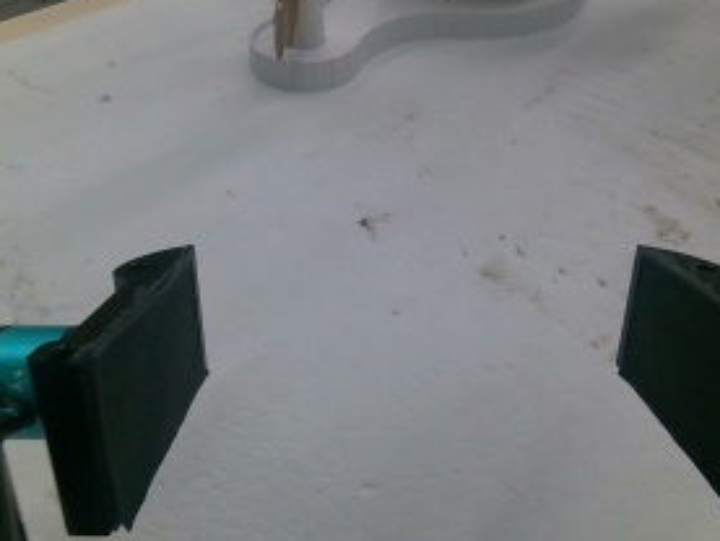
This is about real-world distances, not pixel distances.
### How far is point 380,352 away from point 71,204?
14.0 centimeters

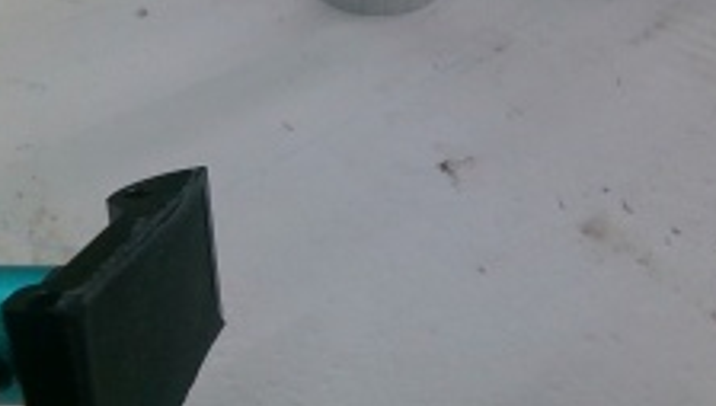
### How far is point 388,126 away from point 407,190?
3.2 centimeters

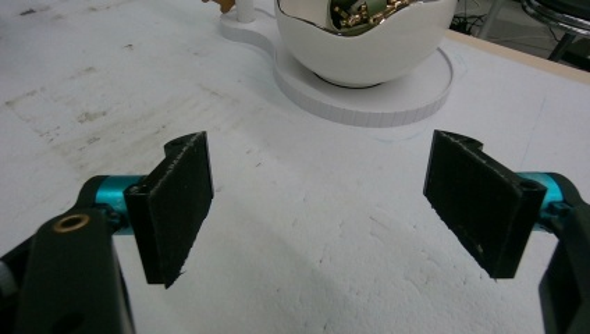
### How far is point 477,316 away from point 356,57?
16.5 centimeters

